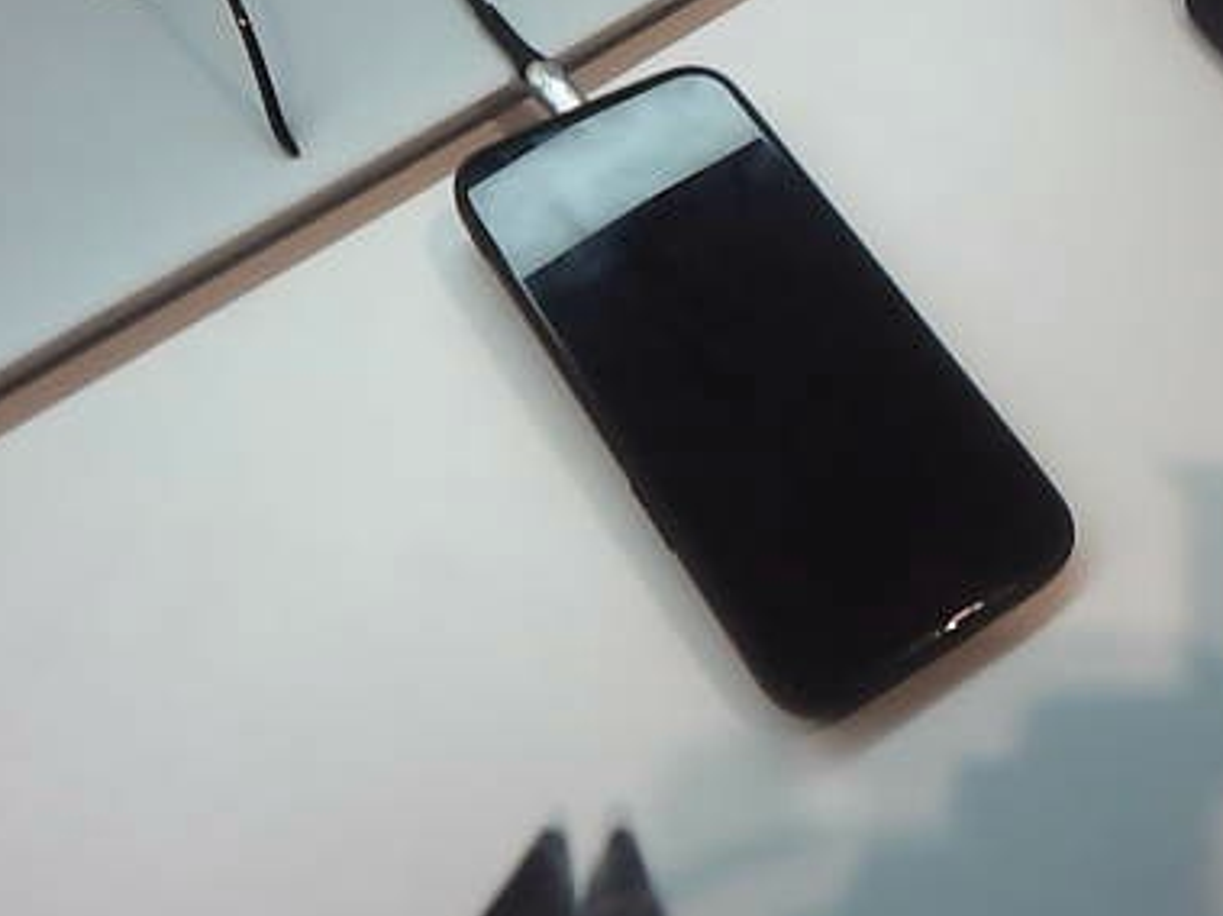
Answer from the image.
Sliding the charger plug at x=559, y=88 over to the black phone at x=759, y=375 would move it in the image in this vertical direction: down.
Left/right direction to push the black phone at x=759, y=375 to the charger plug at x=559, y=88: left.
